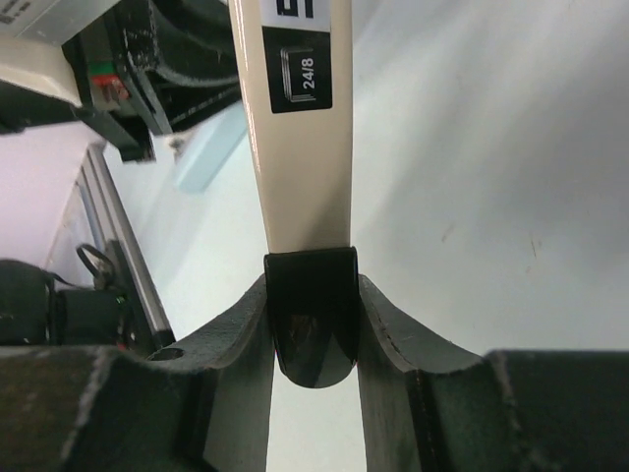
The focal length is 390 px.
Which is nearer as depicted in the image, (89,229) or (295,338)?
(295,338)

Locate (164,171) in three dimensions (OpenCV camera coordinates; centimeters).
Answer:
(-16.6, -7.3, 41.3)

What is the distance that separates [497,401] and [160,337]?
0.376 metres

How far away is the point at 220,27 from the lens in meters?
0.161

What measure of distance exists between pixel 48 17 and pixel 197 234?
0.810 ft

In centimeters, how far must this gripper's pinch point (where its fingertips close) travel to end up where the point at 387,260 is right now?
7.4

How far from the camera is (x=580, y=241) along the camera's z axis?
0.153m

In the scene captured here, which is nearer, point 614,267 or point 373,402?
point 373,402

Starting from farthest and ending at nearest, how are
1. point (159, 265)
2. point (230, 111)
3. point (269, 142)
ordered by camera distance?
point (159, 265) > point (230, 111) > point (269, 142)

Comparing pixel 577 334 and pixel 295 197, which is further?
pixel 577 334

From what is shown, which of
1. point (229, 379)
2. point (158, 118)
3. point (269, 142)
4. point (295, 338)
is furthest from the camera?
point (158, 118)

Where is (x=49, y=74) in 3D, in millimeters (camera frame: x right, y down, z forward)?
(-91, -56, 129)

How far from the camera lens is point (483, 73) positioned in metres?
0.191

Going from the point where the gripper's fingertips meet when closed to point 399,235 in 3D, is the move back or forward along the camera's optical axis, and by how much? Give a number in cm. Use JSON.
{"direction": "forward", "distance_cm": 6.0}

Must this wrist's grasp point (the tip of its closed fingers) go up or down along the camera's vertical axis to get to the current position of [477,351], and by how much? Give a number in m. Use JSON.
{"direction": "down", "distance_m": 0.034}

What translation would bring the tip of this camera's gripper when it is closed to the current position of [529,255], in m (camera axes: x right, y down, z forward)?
(0.092, -0.010, 0.016)

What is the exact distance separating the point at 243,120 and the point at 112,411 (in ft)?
0.965

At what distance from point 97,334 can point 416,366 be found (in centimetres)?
39.3

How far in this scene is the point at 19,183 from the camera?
0.572m

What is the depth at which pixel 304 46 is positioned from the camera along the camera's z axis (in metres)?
0.089

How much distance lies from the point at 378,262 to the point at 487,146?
8.2cm

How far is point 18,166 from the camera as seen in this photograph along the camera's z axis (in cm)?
55.5

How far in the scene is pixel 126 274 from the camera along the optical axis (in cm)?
42.2

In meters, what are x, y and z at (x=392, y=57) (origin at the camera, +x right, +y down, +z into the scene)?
(0.044, -0.109, 0.229)

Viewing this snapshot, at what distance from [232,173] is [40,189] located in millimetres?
451

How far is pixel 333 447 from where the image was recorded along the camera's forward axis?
220 millimetres

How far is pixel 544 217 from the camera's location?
0.163 metres
